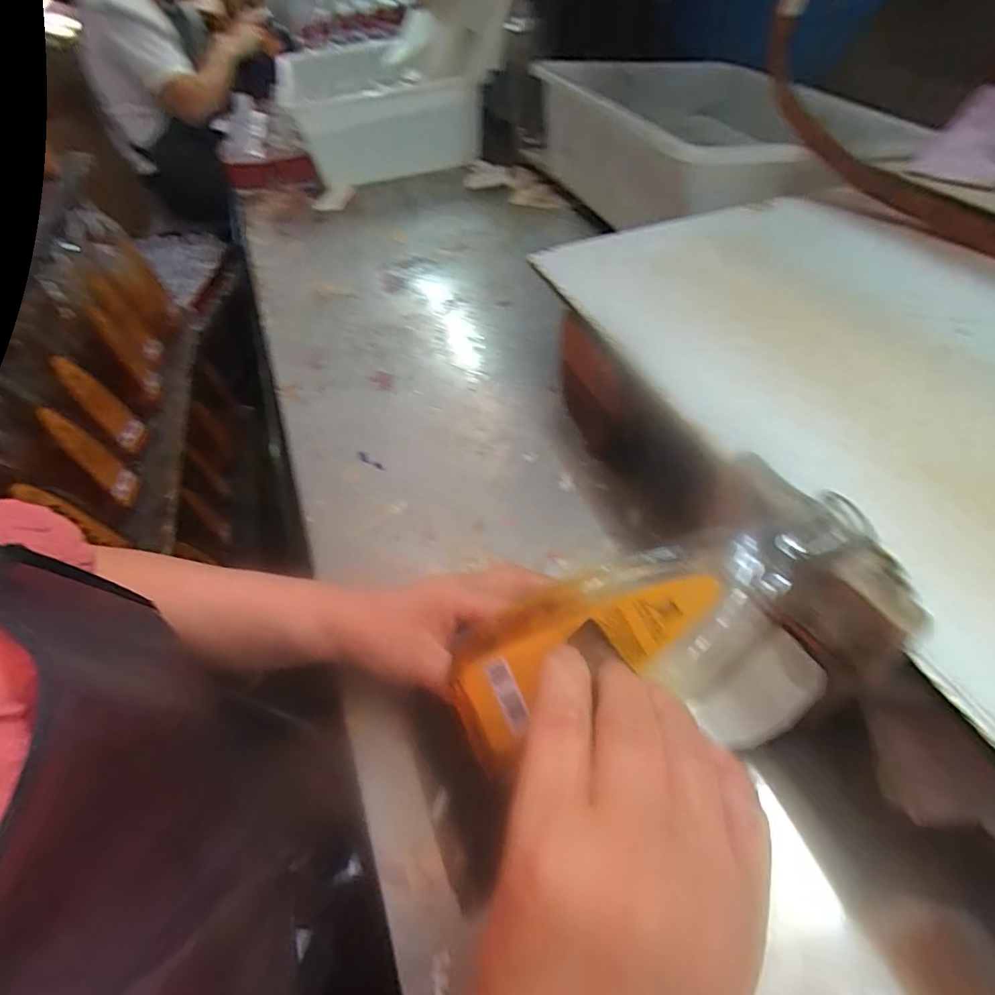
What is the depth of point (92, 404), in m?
0.593
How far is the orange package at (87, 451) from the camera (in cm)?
55.1
